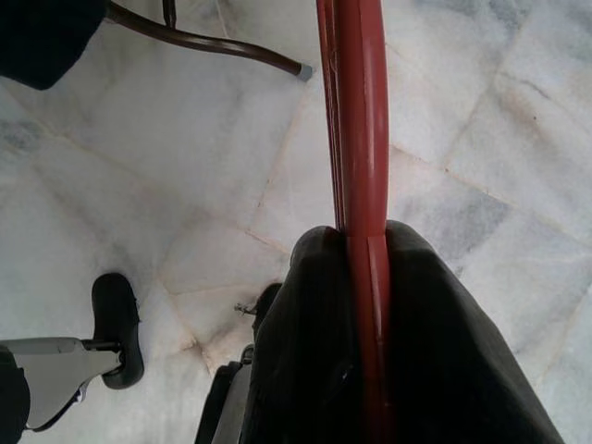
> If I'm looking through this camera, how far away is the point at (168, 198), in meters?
0.621 m
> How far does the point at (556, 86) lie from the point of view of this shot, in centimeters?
63.9 cm
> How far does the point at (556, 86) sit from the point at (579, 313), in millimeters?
394 mm
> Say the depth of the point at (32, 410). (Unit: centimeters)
36.6 cm
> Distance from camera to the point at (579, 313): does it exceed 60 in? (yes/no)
no
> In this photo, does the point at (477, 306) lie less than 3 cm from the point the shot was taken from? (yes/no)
no
